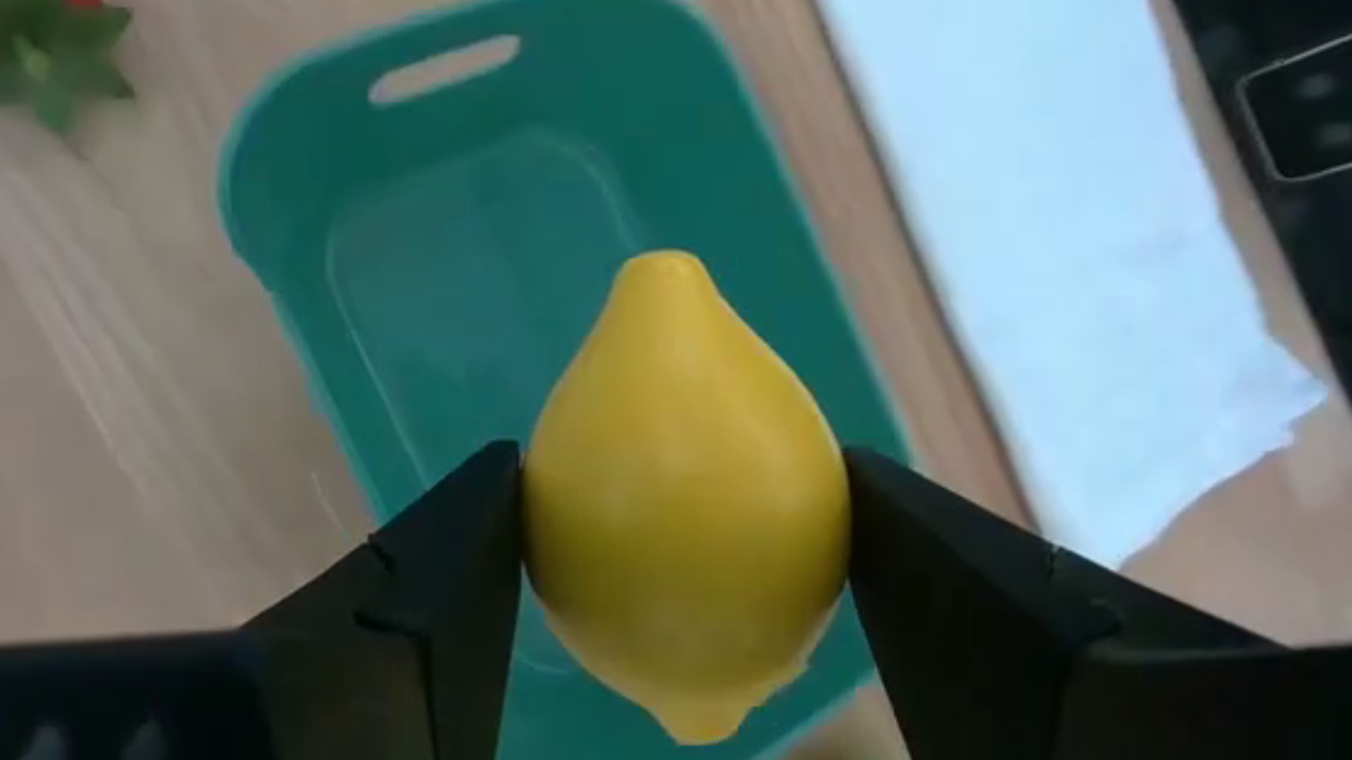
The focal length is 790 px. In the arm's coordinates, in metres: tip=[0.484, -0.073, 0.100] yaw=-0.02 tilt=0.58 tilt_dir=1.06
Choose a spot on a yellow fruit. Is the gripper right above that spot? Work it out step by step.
Yellow fruit: pixel (683, 466)
Where the gripper would land: (700, 491)
Offset right in the picture: about -0.008 m
Offset up in the picture: about 0.004 m
Picture right, in the arm's axes = (cos(yaw), sin(yaw)) = (cos(-0.02), sin(-0.02)) = (1.000, -0.020)
Picture up, in the arm's axes = (-sin(yaw), cos(yaw)) = (0.020, 1.000)
Move = offset right * picture right + offset up * picture up = -0.008 * (1.000, -0.020) + 0.004 * (0.020, 1.000) = (-0.008, 0.004) m
Target = tip + move = (0.484, -0.073) + (-0.008, 0.004) = (0.476, -0.069) m
Length of the move = sqrt((-0.008)^2 + 0.004^2) = 0.009 m
Lined up (within 0.02 m)? 0.009 < 0.02, so yes
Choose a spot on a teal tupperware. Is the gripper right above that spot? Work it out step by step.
Teal tupperware: pixel (439, 213)
Where the gripper would land: (700, 491)
Offset right in the picture: about -0.031 m
Offset up in the picture: about 0.068 m
Picture right, in the arm's axes = (cos(yaw), sin(yaw)) = (cos(-0.02), sin(-0.02)) = (1.000, -0.020)
Picture up, in the arm's axes = (-sin(yaw), cos(yaw)) = (0.020, 1.000)
Move = offset right * picture right + offset up * picture up = -0.031 * (1.000, -0.020) + 0.068 * (0.020, 1.000) = (-0.030, 0.069) m
Target = tip + move = (0.484, -0.073) + (-0.030, 0.069) = (0.454, -0.004) m
Length of the move = sqrt((-0.030)^2 + 0.069^2) = 0.075 m
Lined up (within 0.02 m)? 0.075 >= 0.02, so no
